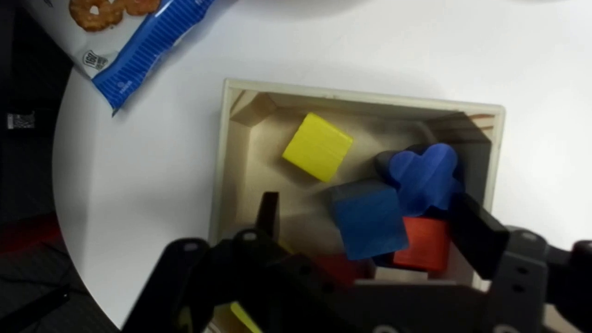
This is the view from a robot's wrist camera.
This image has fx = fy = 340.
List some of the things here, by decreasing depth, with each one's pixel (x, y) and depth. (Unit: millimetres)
wooden box: [259, 120]; 212 mm
pretzel snack bag: [117, 43]; 202 mm
yellow block: [318, 147]; 188 mm
red block: [429, 240]; 182 mm
blue flower-shaped block: [424, 181]; 176 mm
blue cube block: [367, 216]; 158 mm

